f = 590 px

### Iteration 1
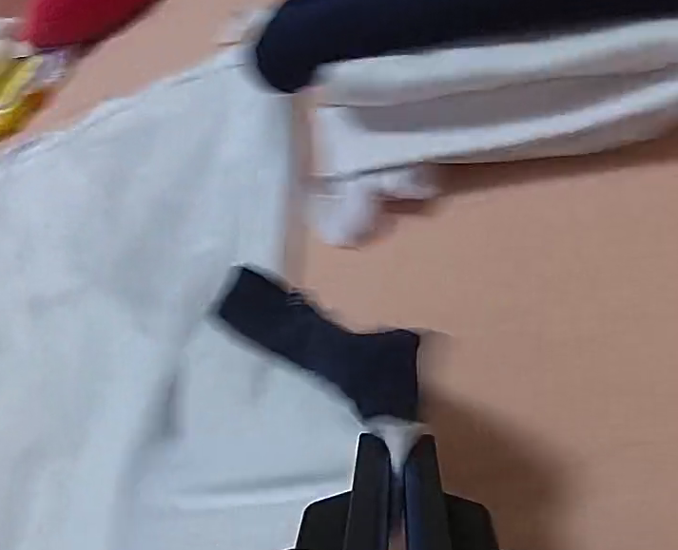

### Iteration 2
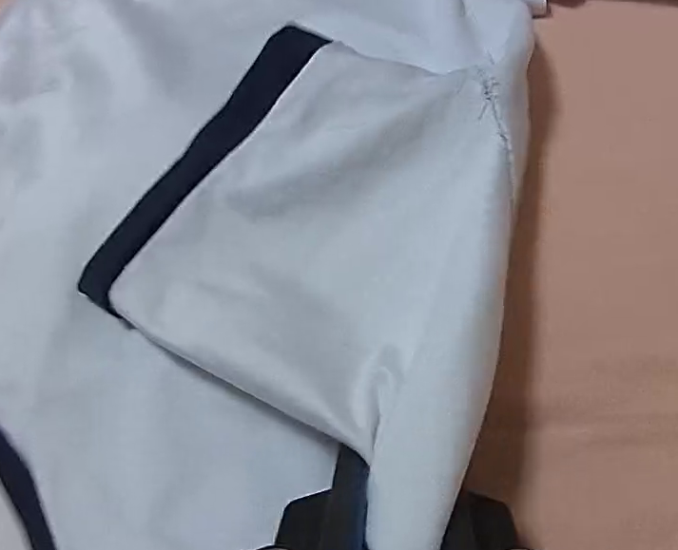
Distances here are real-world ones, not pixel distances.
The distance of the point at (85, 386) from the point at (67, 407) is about 0.8 cm.
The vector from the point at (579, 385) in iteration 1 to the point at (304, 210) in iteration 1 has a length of 16.5 cm.
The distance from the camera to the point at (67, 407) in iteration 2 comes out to 15.8 cm.
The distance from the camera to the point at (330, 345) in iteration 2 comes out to 13.9 cm.
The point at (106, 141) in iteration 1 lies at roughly 41.4 cm from the camera.
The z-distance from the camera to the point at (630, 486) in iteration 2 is 12.3 cm.
